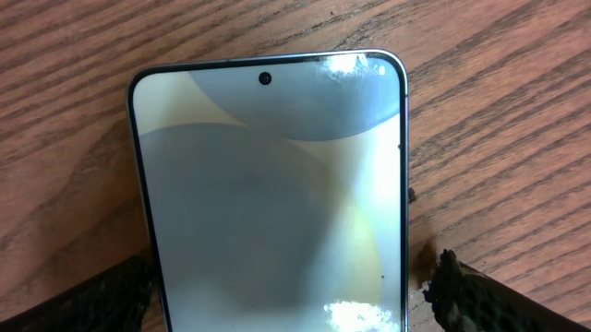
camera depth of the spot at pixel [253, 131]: 3.2 in.
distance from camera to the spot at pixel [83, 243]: 3.8 in.
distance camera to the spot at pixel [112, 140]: 3.6 in.
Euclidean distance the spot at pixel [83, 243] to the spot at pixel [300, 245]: 2.8 in.
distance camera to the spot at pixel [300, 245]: 3.4 in.
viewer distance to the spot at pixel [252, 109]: 3.2 in.
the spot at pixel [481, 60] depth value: 3.5 in.
